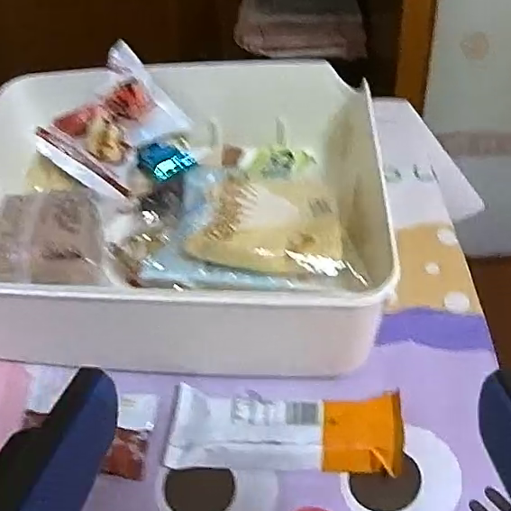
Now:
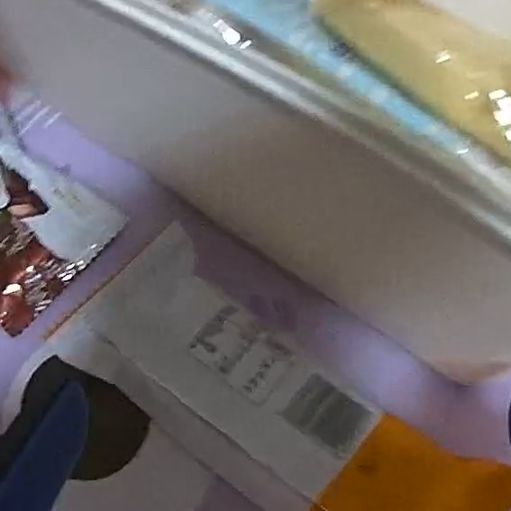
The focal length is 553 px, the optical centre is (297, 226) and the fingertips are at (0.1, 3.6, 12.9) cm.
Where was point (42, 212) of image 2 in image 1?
[117, 415]
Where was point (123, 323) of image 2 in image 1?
[195, 433]
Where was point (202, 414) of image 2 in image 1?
[255, 442]
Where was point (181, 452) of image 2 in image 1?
[254, 470]
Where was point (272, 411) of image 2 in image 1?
[281, 424]
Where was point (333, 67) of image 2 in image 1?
[217, 278]
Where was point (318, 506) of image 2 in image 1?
[325, 450]
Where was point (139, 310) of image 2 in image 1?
[197, 425]
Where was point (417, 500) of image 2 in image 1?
[362, 424]
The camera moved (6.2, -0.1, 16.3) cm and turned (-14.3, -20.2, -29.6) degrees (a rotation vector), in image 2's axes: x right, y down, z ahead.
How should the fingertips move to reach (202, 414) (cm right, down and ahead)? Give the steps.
In image 1: (255, 442)
Lens distortion: noticeable, but triangulation still works here
With the camera's turn undone = (255, 442) rotated by (14.3, 20.2, 29.6) degrees = (379, 302)
Parallax in x = 379 - 202 = 177 px
Pixels from centre = 379 - 297 = 82 px
Depth = (focal length * move right - pixels from centre * move ahead) / parallax = (553 * 6.2 - 82 * 16.3) / 177 = (3428.6 - 1336.6) / 177 = 2092 / 177 = 11.8 cm
Right of the camera ~ -2.2 cm
Down from the camera ~ 4.2 cm
From the fingertips = (right, down, depth) - fingertips = (-2.2, 4.2, 11.8) - (0.1, 3.6, 12.9) = (-2.3, 0.6, -1.1) cm
Would the fingertips close on that exact spot? maybe
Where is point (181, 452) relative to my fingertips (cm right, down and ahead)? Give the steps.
In image 1: (254, 470)
Lens distortion: too large to triangulate
Depth ~ 13.9 cm
Right of the camera ~ -3.2 cm
Down from the camera ~ 6.1 cm
From the fingertips = (right, down, depth) - fingertips = (-3.2, 6.1, 13.9) - (0.1, 3.6, 12.9) = (-3.3, 2.5, 1.0) cm
Would the fingertips close on that exact spot? no
